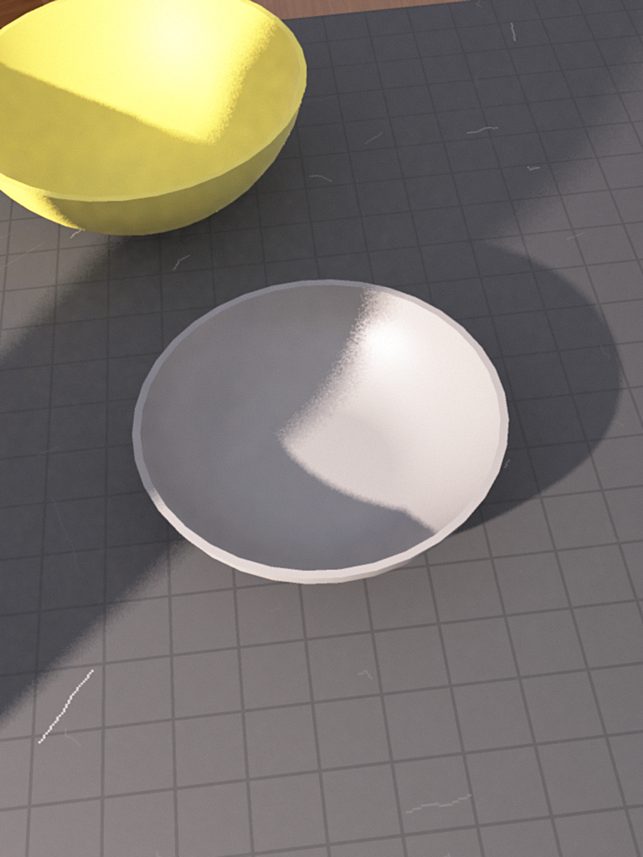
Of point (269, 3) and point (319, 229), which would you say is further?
point (269, 3)

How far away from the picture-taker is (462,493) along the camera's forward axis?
412 millimetres

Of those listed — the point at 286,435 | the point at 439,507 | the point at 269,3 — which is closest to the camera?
the point at 439,507

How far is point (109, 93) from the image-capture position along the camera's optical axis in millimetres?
579

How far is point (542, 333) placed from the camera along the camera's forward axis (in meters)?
0.48

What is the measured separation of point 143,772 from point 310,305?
7.73 inches

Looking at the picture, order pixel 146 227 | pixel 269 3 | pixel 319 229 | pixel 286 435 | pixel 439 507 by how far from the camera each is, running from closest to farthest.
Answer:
pixel 439 507 → pixel 286 435 → pixel 146 227 → pixel 319 229 → pixel 269 3

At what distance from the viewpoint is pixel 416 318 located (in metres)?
0.45

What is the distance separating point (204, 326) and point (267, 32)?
0.605ft

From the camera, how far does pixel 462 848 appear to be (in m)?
0.35

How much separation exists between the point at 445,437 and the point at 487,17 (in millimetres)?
308

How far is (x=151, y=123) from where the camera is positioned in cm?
57.8

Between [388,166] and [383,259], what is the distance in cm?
6.6

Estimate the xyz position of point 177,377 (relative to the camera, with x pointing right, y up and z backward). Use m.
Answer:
(-0.057, 0.021, -0.441)

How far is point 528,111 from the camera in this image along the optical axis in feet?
1.90

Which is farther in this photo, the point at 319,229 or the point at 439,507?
the point at 319,229

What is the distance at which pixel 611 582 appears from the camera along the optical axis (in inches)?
16.14

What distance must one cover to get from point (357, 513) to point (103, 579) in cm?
10.0

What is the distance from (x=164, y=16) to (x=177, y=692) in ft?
1.17

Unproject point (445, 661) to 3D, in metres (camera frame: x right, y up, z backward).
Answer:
(0.044, -0.083, -0.394)

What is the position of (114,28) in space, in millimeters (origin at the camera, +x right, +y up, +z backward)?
(-107, 207, -572)

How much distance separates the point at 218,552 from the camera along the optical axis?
0.38 metres
